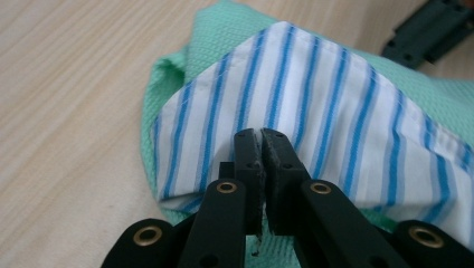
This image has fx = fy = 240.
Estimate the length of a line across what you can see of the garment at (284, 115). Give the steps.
True size ≈ 13.8 cm
Edge pixels: (145, 99), (455, 136)
Apparent size = √((455 - 145)² + (136 - 99)²) = 312 px
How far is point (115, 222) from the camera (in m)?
0.11
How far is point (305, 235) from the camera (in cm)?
6.7
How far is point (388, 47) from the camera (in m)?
0.12
